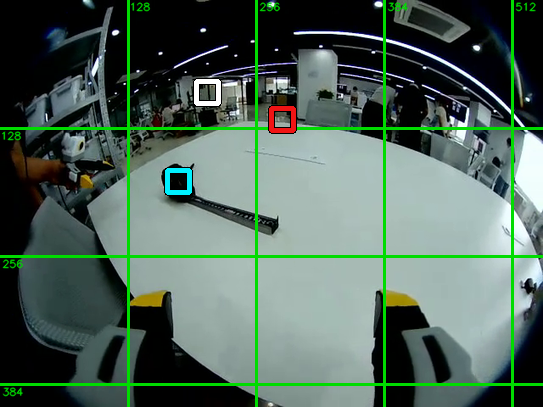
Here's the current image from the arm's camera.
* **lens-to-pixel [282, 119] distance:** 182 in
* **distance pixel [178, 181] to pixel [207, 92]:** 247 in
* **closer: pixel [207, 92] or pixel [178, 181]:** pixel [178, 181]
